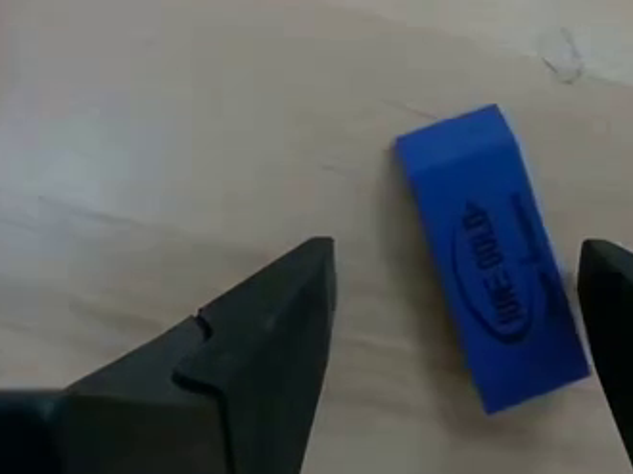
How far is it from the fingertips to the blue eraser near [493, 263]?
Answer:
About 6 millimetres
